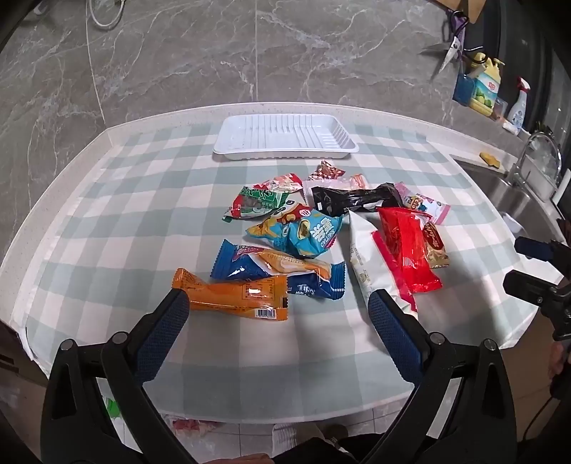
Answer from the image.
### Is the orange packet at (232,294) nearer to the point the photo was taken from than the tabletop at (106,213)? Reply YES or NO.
YES

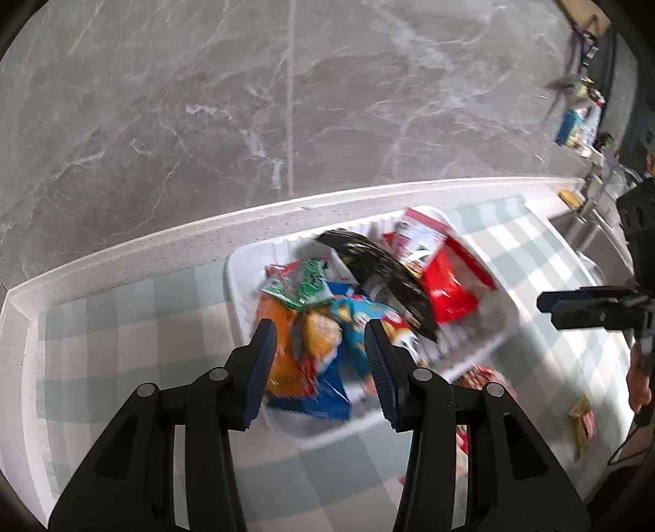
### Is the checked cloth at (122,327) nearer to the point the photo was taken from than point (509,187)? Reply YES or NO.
YES

